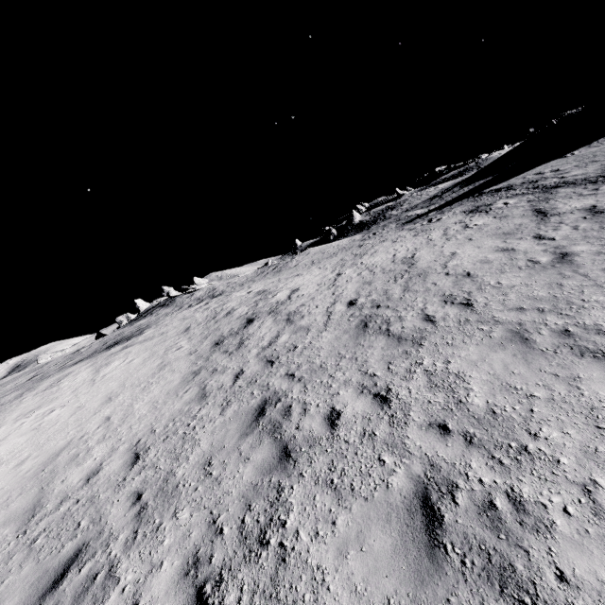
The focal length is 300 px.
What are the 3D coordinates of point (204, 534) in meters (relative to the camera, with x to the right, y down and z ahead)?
(-1.52, 3.60, 4.70)

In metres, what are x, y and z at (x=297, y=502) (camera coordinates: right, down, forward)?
(-0.08, 3.05, 4.62)

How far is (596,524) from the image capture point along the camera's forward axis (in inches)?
124

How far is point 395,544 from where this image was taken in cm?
363

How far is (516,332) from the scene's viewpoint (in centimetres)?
644

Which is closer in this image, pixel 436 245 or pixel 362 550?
pixel 362 550

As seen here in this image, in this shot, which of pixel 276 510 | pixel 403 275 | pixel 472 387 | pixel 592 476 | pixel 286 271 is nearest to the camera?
pixel 592 476

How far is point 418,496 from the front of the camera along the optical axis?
405 centimetres

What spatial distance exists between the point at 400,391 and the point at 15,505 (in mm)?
8851

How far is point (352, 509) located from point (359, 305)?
7.61m

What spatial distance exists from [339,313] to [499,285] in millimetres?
5044

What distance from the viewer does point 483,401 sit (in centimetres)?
511

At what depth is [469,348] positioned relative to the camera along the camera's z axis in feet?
21.4

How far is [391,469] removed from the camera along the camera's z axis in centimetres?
456

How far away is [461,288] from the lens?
30.6 feet

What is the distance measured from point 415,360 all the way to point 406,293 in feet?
13.9

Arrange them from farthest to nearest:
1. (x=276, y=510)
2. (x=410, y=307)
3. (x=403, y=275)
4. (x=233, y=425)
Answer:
(x=403, y=275) > (x=410, y=307) > (x=233, y=425) > (x=276, y=510)

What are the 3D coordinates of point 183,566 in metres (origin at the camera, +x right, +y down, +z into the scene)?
(-1.70, 3.79, 4.34)

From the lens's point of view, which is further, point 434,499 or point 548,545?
point 434,499

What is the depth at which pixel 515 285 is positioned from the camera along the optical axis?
829 centimetres

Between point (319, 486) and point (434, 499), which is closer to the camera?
point (434, 499)

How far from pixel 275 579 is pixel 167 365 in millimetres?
9526

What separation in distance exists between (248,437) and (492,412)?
462 cm
